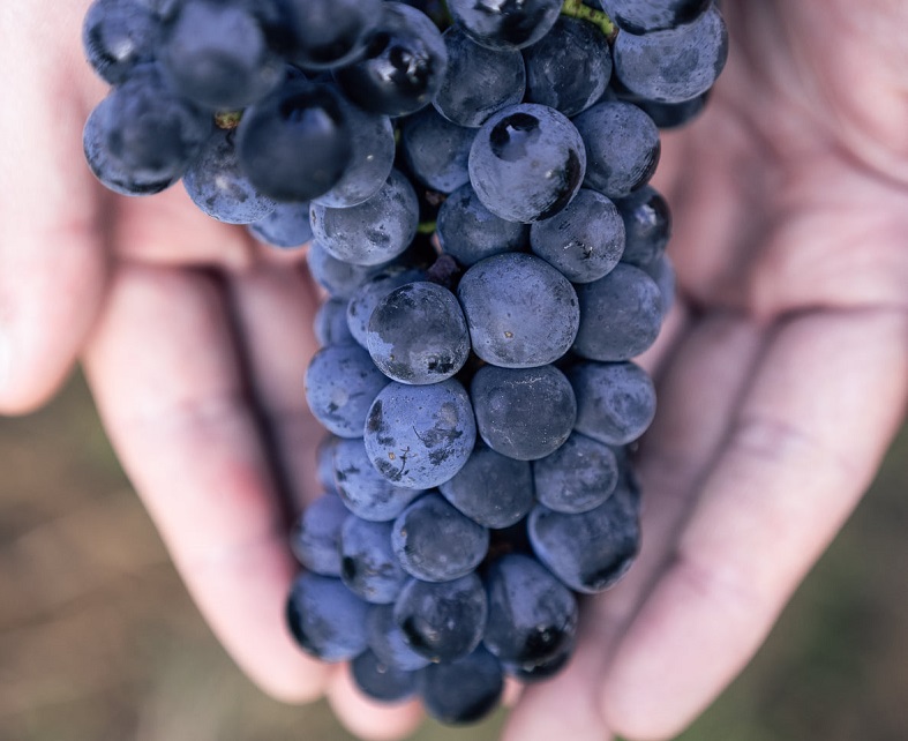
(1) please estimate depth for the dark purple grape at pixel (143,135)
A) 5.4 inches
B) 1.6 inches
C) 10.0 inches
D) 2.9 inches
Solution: A)
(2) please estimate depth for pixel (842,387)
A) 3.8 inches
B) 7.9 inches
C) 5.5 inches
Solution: B)
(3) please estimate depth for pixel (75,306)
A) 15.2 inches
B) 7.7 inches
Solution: B)
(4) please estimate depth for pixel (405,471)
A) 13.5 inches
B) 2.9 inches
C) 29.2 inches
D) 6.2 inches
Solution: D)
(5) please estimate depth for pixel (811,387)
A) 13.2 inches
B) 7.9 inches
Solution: B)
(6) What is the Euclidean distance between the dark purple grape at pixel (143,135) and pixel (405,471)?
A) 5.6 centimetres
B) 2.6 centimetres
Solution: A)
